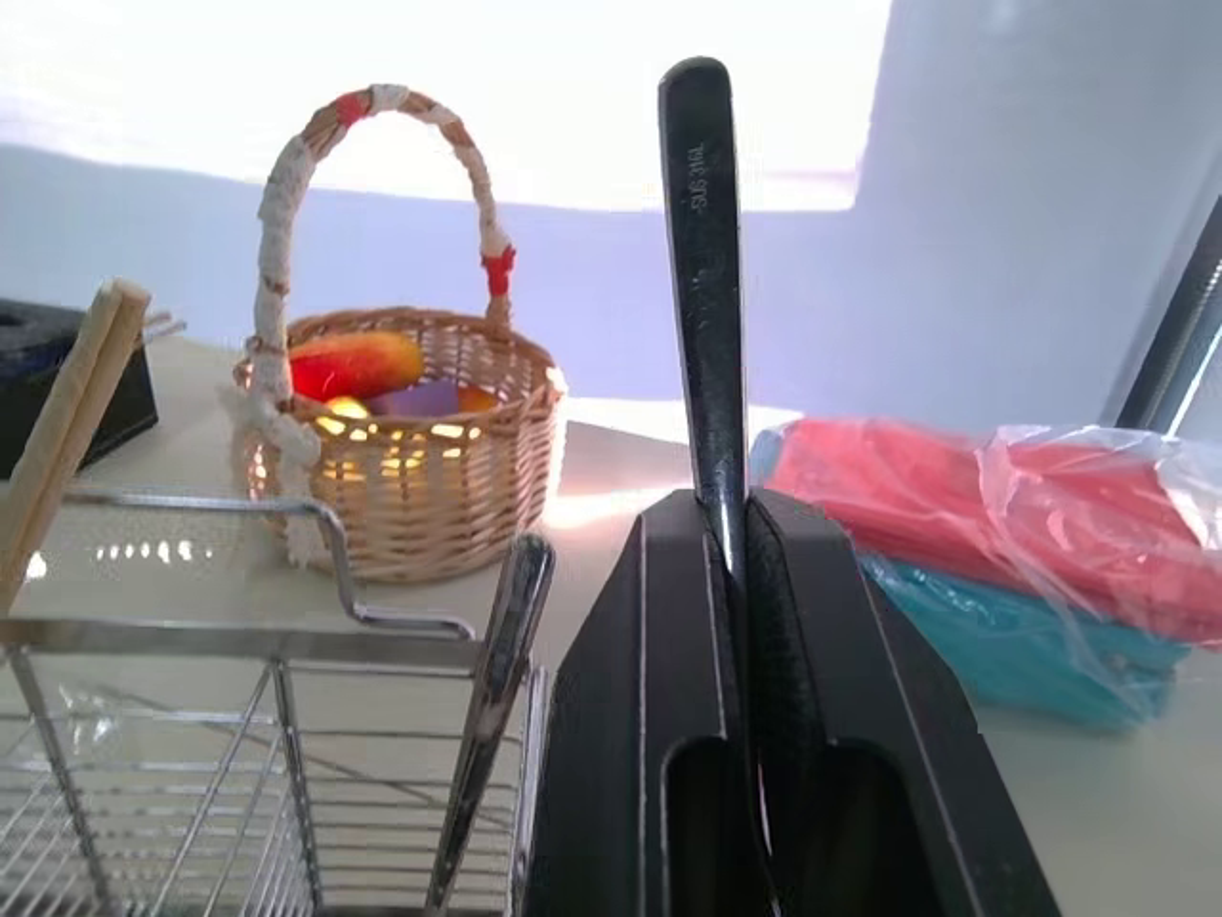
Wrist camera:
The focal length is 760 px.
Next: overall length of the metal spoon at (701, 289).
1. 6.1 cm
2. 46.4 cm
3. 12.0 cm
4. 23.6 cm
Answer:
1. 6.1 cm
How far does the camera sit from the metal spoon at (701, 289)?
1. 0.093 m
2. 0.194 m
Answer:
1. 0.093 m
